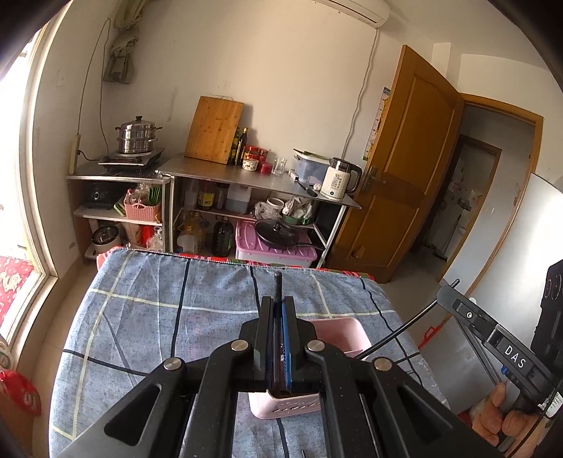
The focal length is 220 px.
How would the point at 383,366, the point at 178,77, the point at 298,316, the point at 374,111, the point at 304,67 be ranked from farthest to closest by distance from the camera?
the point at 374,111 > the point at 304,67 > the point at 178,77 > the point at 298,316 > the point at 383,366

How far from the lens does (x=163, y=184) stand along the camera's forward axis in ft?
3.228

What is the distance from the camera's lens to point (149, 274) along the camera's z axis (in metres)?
0.427

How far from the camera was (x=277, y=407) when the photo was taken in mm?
228

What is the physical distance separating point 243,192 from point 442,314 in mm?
2342

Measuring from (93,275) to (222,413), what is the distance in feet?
5.244

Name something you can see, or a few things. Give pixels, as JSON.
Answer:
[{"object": "dark chopstick", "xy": [277, 286]}]

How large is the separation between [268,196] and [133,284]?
138.1 centimetres

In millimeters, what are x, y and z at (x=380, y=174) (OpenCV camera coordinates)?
(687, -487, 1301)

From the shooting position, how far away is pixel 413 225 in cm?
162.5

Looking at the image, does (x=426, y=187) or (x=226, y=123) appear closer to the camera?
(x=226, y=123)

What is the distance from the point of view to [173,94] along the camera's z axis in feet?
3.547

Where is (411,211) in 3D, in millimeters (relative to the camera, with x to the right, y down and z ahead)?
(1093, -289, 1532)

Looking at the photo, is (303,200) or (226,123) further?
(303,200)

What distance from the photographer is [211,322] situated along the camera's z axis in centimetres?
38.5

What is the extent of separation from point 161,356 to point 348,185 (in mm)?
1277

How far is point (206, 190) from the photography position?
139.1 cm

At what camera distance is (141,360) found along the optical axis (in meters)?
0.268
